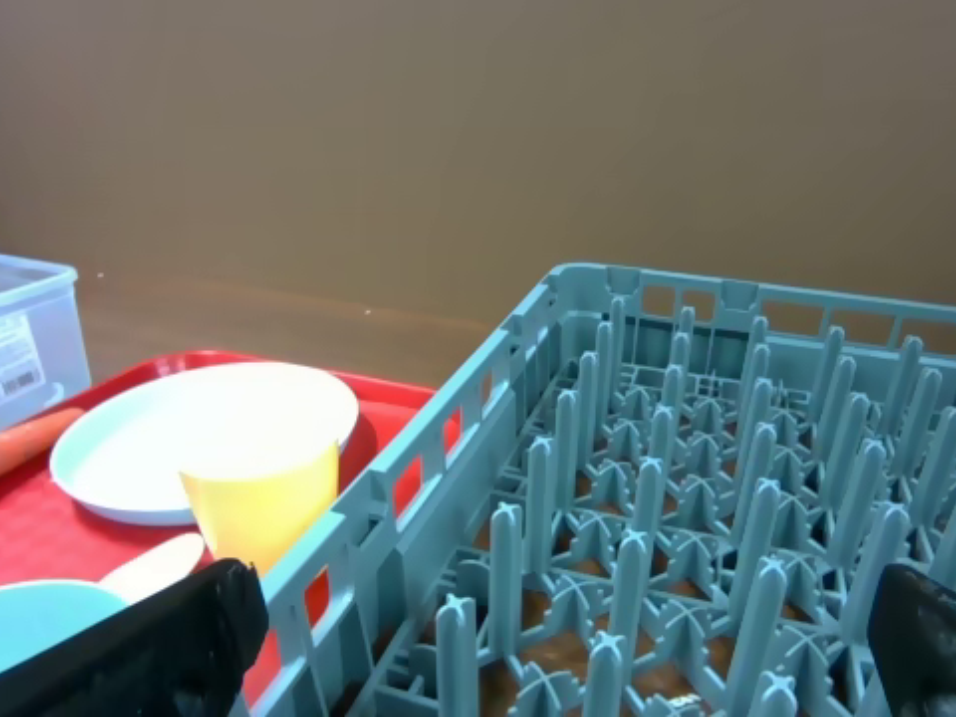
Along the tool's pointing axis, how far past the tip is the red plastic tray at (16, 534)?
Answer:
8.2 inches
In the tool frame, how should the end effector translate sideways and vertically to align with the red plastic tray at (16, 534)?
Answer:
11.9 inches left / 6.5 inches down
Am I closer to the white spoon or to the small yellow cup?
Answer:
the small yellow cup
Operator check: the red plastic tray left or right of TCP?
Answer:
left
